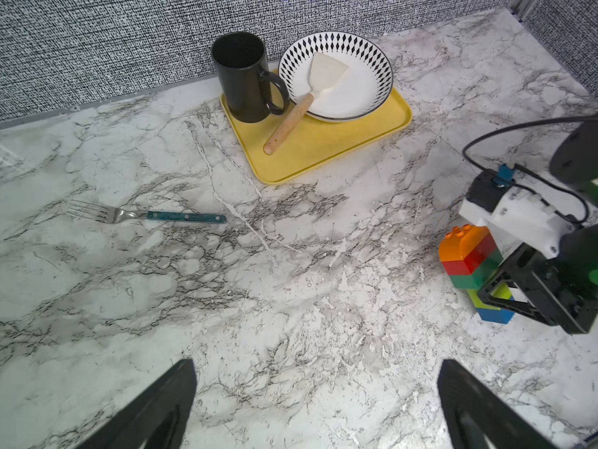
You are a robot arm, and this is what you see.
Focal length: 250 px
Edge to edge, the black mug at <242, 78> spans 7.5 centimetres.
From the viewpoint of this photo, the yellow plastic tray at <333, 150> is 42.4 centimetres away.
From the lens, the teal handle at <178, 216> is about 36.6 centimetres away.
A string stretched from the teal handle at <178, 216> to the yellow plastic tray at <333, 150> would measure 26.1 centimetres.
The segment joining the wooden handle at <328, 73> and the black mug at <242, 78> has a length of 18.2 centimetres.
